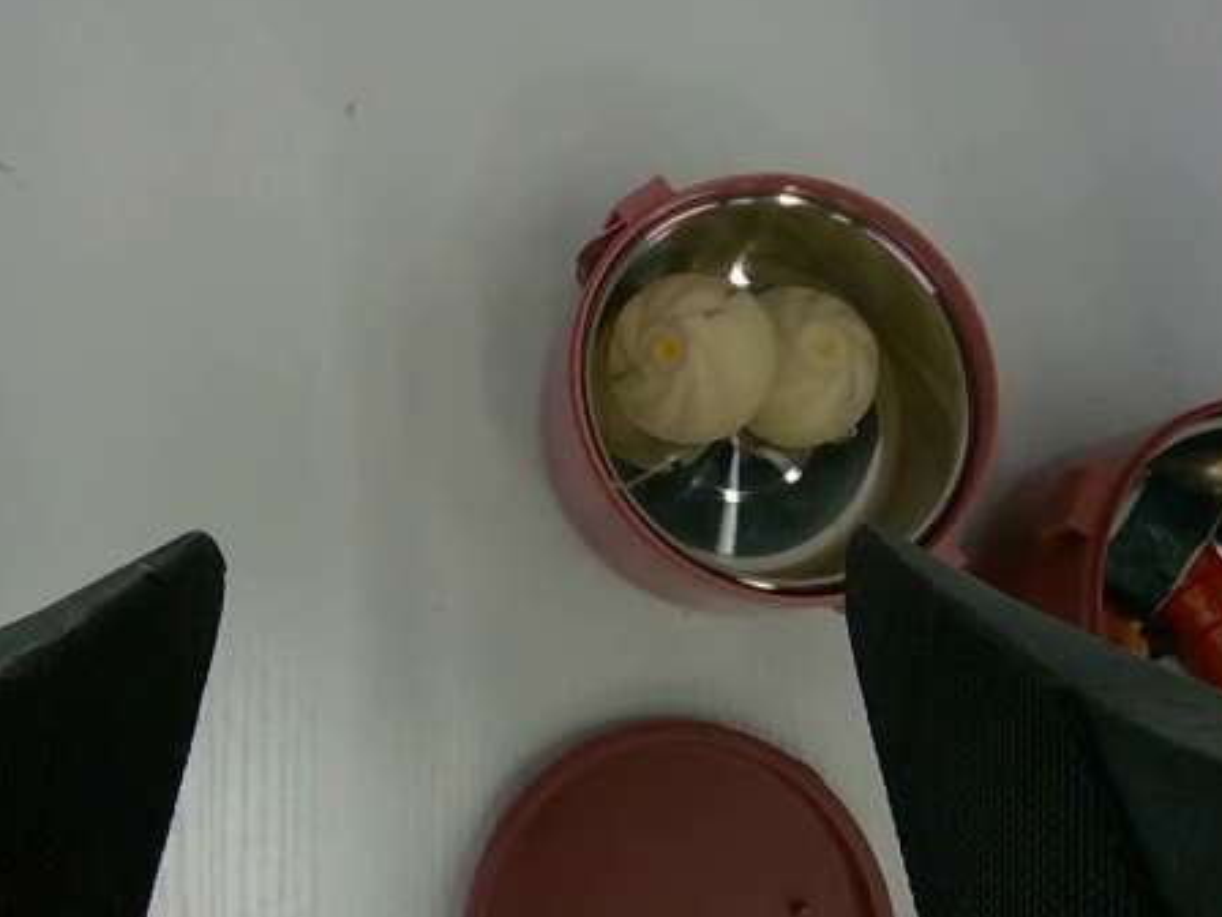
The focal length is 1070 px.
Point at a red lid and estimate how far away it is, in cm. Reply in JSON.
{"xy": [677, 885], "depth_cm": 35.9}
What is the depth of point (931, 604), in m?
0.115
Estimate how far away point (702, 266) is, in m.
0.371
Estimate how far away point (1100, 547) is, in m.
0.311
